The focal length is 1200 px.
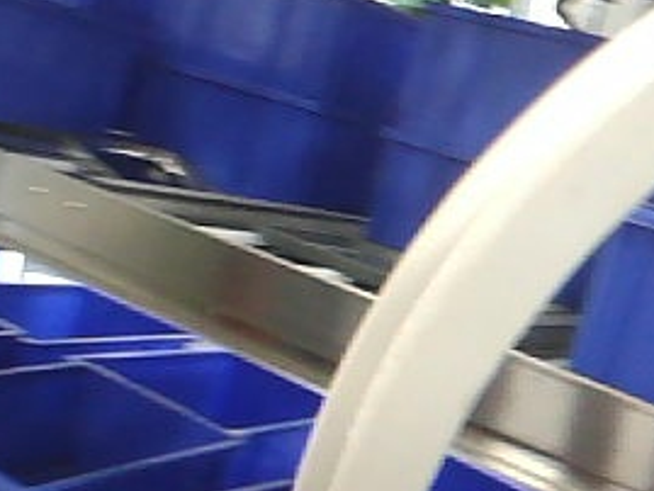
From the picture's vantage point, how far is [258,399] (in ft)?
6.891

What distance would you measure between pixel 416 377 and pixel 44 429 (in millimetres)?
2005

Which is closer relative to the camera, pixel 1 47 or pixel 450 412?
pixel 450 412

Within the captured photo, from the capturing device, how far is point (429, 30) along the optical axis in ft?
4.340

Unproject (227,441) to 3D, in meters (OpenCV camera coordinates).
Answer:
(-0.162, 0.318, 1.925)

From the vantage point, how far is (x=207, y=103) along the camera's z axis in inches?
74.66

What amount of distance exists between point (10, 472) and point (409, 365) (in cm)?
196.9

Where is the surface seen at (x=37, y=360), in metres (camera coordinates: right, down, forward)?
(-0.541, 0.216, 2.223)

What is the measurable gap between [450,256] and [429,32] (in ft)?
4.114

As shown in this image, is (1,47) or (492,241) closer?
(492,241)

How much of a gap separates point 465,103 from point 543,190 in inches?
46.35

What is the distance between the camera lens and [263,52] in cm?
184.9

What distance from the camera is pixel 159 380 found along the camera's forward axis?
2.239 metres

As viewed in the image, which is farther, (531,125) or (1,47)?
(1,47)

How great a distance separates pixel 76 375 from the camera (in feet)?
6.738

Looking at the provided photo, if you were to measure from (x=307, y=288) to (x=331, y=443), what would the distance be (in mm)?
919

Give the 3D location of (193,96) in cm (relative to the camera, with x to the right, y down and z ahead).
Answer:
(-21.2, -23.5, 191.1)

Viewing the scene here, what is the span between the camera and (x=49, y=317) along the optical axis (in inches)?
95.62

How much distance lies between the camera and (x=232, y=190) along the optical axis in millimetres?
1867

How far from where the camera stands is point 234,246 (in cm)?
103.9
